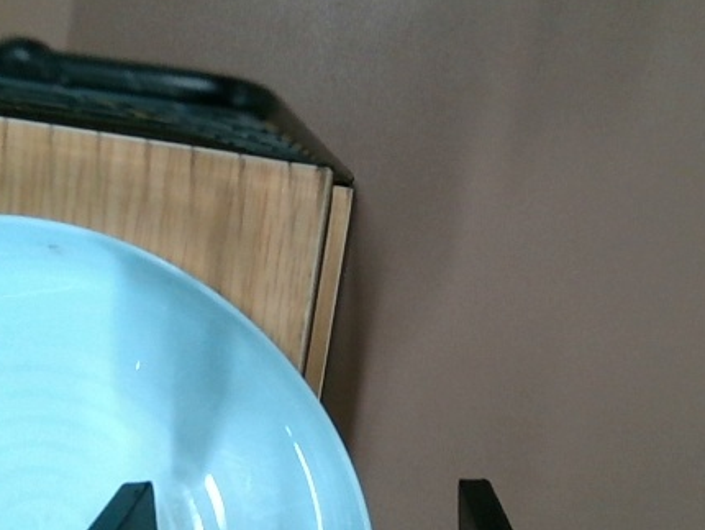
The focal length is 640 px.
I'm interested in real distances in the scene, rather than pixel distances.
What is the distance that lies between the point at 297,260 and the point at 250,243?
0.037 ft

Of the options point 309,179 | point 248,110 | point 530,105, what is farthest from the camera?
point 530,105

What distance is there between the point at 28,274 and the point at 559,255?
25.3 cm

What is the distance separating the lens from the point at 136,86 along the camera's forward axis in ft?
0.27

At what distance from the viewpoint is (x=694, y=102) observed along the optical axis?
313 millimetres

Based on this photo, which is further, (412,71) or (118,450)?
(412,71)

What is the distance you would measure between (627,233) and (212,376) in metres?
0.24

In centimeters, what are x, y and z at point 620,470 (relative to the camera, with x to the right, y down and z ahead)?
(14.2, 10.9, 33.5)

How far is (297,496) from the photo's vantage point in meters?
0.16

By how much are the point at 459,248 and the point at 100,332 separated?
0.21 meters

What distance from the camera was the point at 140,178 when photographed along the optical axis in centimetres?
14.2

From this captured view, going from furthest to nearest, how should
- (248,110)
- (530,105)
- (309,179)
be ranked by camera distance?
(530,105)
(309,179)
(248,110)

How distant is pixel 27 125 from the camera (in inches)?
5.55

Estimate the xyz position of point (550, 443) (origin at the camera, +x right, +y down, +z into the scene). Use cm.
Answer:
(10.5, 9.5, 33.5)

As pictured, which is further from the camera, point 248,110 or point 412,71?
point 412,71

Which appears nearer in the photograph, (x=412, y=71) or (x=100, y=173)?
(x=100, y=173)

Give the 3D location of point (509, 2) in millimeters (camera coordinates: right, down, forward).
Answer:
(77, -128, 311)

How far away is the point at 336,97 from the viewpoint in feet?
1.05

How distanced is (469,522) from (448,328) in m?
0.20

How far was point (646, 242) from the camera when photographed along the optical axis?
322mm

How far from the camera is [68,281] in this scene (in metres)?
0.15

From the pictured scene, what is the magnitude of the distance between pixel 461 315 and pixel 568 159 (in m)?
0.10

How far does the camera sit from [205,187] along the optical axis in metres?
0.14
